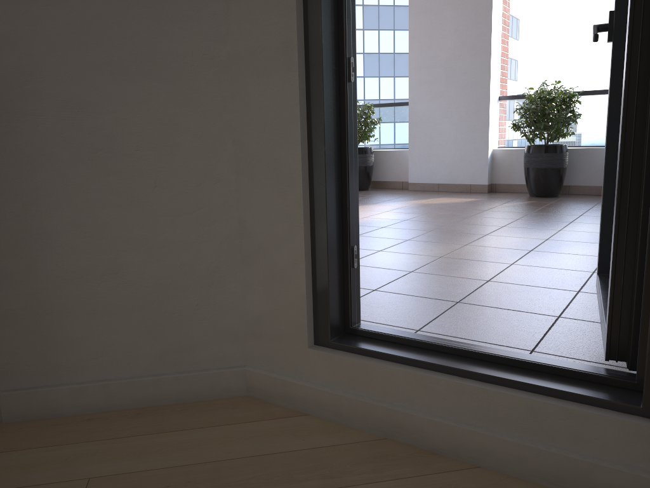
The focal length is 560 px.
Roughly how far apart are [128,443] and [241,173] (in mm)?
808

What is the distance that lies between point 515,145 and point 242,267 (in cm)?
559

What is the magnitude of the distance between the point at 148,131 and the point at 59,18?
0.36 m

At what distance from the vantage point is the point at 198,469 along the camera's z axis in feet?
4.57

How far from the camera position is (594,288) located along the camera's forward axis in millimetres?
2520

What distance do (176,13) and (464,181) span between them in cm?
549

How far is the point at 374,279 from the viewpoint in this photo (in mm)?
2783

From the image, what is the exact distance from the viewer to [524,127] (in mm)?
5857

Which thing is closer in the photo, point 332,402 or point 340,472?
point 340,472

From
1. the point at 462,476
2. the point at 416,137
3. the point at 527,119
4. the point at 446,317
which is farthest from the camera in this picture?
the point at 416,137

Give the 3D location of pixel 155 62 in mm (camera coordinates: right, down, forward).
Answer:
(-471, -505, 1569)

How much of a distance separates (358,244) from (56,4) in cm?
105

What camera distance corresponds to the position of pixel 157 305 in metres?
1.69

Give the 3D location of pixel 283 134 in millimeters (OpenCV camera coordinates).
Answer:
(-114, -301, 1546)

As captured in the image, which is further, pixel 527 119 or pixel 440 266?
pixel 527 119

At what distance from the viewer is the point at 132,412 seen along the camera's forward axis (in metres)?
1.69

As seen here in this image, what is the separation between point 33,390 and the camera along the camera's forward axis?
5.42ft

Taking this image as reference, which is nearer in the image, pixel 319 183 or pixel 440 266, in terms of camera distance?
pixel 319 183

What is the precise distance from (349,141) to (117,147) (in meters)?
0.65

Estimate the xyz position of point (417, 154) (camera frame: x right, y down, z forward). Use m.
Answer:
(1.13, -1.10, 6.91)

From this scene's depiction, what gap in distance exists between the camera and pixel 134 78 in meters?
1.57

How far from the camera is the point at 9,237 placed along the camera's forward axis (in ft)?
5.17

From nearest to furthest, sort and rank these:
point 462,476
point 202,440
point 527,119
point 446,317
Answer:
point 462,476
point 202,440
point 446,317
point 527,119
